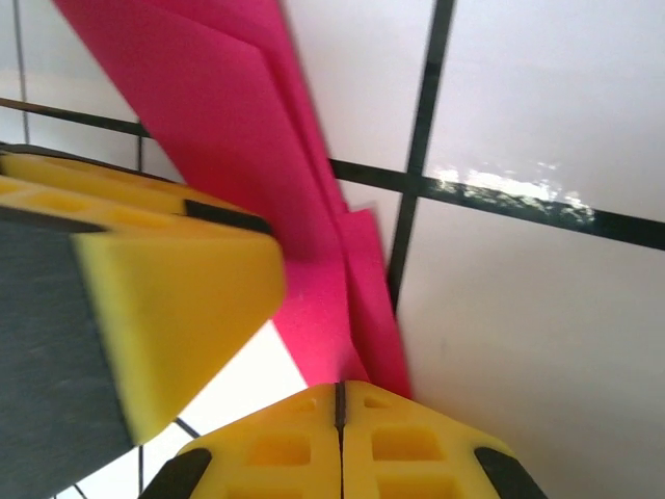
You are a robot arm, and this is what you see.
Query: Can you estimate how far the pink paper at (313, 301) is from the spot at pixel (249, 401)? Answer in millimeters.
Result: About 46 millimetres.
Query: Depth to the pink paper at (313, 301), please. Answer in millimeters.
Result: About 98 millimetres.
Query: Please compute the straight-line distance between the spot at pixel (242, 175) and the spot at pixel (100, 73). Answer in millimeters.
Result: About 84 millimetres.
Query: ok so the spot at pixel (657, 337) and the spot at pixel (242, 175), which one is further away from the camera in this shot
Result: The spot at pixel (242, 175).
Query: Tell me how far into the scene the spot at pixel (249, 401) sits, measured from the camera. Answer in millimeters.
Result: About 122 millimetres.
